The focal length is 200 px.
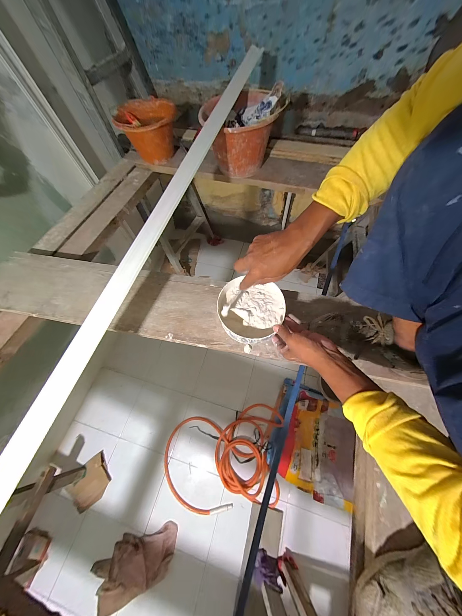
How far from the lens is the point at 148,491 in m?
1.319

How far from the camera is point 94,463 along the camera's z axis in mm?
1362

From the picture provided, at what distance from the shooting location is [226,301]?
55.9 cm

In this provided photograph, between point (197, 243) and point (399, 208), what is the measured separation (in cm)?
211.6

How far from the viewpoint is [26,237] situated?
97.0cm

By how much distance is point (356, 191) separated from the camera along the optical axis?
0.991 feet

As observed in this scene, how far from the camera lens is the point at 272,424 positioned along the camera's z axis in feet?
4.679

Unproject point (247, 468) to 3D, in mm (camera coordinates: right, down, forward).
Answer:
(108, 1046, 1322)

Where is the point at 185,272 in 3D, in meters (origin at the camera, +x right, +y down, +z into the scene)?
(-0.418, -0.331, 1.879)

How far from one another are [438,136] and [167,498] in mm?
1864

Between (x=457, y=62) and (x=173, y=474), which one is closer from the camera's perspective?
(x=457, y=62)

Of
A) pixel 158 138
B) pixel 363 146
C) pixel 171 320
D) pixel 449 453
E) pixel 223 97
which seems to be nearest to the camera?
pixel 449 453

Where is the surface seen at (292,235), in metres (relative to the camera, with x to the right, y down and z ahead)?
(0.105, -0.124, 0.349)

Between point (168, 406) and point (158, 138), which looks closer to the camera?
point (158, 138)

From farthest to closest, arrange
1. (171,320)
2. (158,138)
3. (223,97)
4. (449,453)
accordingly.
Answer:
(158,138)
(223,97)
(171,320)
(449,453)

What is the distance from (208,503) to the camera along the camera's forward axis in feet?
4.177

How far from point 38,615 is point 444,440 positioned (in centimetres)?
68.0

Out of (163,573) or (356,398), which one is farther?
(163,573)

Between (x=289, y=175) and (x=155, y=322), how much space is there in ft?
2.635

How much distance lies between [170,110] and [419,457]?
1.345m

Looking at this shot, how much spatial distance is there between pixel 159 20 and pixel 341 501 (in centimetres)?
278.9

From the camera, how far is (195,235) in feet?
7.088

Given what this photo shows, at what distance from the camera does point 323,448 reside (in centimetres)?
136.0
